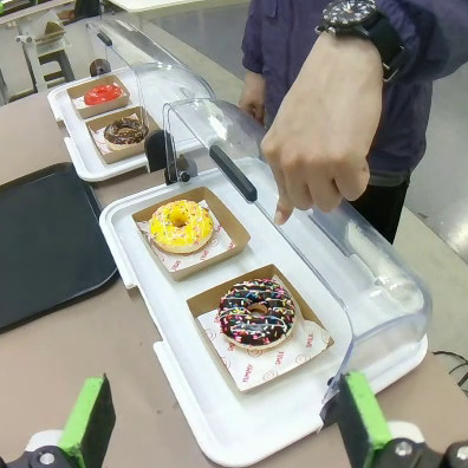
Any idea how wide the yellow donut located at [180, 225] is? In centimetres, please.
9.4 centimetres.

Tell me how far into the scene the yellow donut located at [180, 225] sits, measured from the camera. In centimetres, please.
64.7 centimetres.

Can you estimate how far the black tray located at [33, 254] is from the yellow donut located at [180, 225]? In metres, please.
0.257 metres.

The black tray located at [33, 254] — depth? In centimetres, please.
68.9 centimetres.

